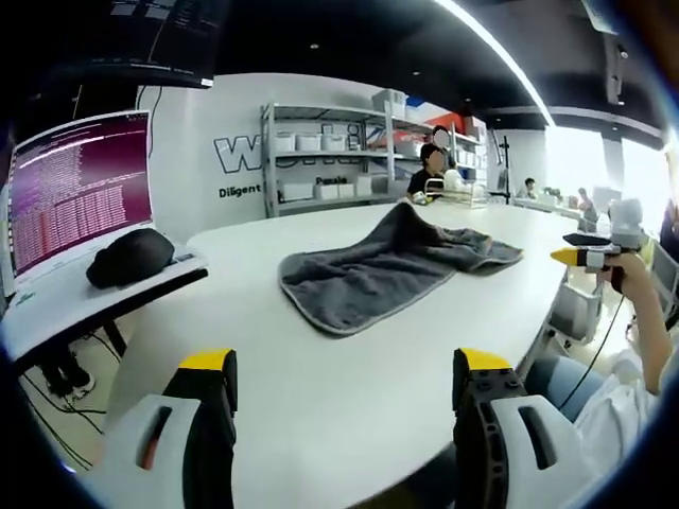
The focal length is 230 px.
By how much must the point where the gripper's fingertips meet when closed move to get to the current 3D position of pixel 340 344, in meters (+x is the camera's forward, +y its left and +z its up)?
(0.122, 0.002, -0.053)

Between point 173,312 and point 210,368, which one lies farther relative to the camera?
point 173,312

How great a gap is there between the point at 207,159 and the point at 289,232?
2.268 m

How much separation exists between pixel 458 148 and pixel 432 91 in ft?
4.530

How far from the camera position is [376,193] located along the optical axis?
9.939 ft

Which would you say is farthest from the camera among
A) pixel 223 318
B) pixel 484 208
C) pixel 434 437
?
pixel 484 208

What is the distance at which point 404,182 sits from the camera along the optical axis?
115.28 inches

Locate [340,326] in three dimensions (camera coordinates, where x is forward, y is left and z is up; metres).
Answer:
(0.265, 0.005, -0.088)

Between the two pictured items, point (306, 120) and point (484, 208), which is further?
point (306, 120)

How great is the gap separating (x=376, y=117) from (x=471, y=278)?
307.2 centimetres

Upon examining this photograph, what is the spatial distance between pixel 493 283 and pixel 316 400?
0.362 metres

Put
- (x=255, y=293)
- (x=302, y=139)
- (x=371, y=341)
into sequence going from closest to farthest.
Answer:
1. (x=371, y=341)
2. (x=255, y=293)
3. (x=302, y=139)

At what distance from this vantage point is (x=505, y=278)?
36.1 centimetres

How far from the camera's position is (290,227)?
2.926 ft

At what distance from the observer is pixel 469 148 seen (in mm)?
4226

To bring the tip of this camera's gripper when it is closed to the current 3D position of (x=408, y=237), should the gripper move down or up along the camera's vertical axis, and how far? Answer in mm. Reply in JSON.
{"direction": "up", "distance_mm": 90}

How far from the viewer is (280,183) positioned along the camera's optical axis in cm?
248.3

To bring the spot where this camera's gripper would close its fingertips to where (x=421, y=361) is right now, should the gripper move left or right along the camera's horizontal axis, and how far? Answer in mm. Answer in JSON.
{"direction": "right", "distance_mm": 85}

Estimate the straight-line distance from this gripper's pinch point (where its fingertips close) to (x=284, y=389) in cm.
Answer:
11.1

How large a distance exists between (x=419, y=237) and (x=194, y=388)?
500 millimetres

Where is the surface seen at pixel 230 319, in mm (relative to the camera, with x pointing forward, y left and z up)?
(292, 167, -96)

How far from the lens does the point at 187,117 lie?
6.023ft

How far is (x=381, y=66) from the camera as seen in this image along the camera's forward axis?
8.082ft

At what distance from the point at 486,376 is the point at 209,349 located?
0.285 meters

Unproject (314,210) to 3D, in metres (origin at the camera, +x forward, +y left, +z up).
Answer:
(2.901, 0.388, 0.576)

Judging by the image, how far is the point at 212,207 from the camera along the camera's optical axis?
239.0cm

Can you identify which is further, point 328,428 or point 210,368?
point 328,428
